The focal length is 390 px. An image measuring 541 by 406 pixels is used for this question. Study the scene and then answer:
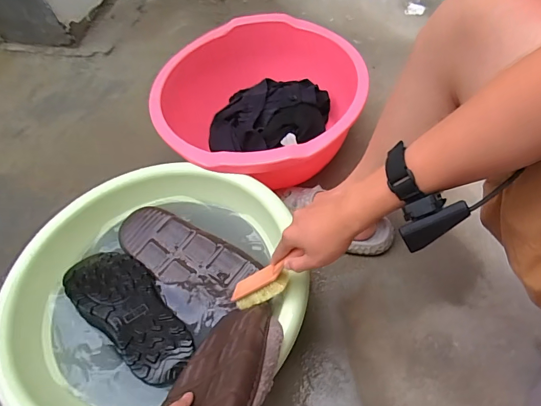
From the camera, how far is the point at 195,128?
1092 mm

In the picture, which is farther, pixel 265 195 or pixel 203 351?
pixel 265 195

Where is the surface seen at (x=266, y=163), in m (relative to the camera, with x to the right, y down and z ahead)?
(-0.002, -0.071, 0.718)

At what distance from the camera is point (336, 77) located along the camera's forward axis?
0.999 metres

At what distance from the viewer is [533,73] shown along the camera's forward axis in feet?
0.902

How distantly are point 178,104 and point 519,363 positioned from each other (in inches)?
37.51

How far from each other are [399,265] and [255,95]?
53.3cm

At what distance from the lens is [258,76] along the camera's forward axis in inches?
41.22

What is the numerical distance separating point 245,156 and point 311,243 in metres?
0.317

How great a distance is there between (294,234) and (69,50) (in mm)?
1234

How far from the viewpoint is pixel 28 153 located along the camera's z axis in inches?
44.95

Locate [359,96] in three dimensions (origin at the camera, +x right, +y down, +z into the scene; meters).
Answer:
(0.186, -0.217, 0.780)

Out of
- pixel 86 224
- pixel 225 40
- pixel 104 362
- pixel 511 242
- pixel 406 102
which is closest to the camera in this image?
pixel 511 242

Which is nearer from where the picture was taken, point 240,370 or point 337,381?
point 240,370

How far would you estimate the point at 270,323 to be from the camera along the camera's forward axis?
550mm

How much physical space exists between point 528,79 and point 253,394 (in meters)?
0.403

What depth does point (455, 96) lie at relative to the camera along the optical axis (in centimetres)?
43.4

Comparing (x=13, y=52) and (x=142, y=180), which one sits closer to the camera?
(x=142, y=180)

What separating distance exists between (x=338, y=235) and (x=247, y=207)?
335 millimetres

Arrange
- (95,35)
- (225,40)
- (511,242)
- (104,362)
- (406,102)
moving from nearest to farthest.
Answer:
(511,242) → (406,102) → (104,362) → (225,40) → (95,35)

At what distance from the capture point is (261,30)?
0.989 metres

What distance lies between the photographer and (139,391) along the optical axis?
0.603 meters

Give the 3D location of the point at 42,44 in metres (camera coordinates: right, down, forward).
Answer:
(-0.736, -0.519, 1.426)
